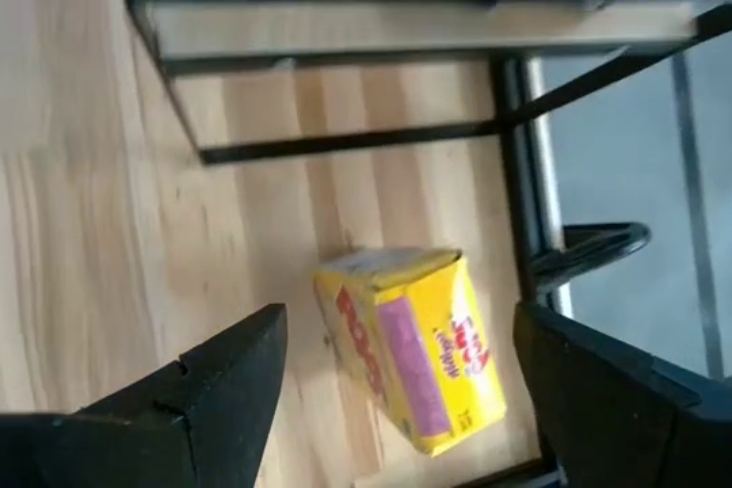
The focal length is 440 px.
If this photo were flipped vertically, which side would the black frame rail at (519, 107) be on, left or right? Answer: Right.
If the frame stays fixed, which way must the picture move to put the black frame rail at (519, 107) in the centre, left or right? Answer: Left.
